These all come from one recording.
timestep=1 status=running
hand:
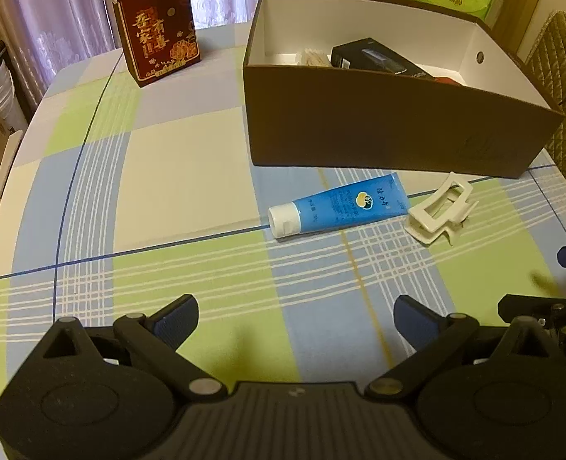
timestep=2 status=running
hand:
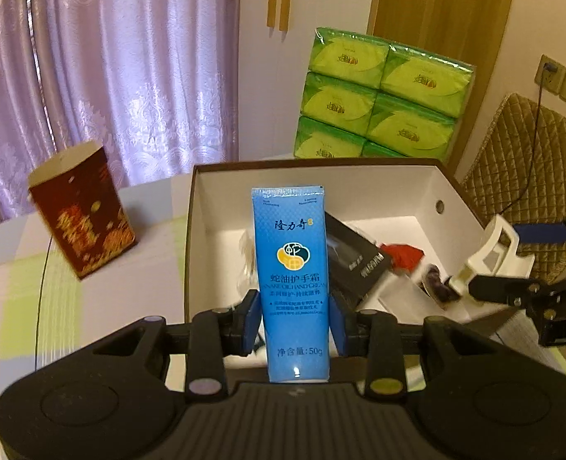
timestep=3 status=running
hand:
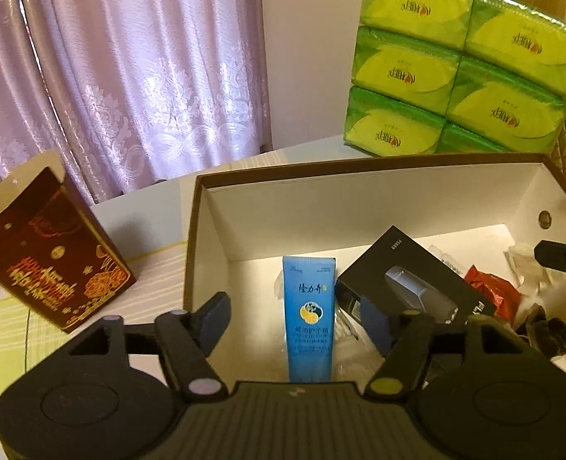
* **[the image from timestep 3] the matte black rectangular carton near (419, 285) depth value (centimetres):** 23.4
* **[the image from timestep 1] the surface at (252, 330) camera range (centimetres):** 23.4
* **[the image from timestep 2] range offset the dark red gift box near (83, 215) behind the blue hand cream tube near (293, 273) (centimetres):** 15.1
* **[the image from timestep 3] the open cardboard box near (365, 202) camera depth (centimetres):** 26.1
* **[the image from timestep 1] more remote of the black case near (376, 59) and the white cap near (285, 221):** black case
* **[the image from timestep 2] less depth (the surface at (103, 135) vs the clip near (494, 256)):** clip near (494, 256)
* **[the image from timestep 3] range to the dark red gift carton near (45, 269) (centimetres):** 19.5
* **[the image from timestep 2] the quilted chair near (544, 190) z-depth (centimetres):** 59.1
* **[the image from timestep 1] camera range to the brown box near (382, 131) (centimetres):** 26.7
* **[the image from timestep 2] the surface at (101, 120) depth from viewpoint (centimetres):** 109.6
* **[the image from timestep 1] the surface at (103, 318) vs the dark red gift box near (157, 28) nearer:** surface at (103, 318)
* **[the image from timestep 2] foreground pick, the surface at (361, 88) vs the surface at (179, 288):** surface at (179, 288)
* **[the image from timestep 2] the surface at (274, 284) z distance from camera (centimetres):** 15.3
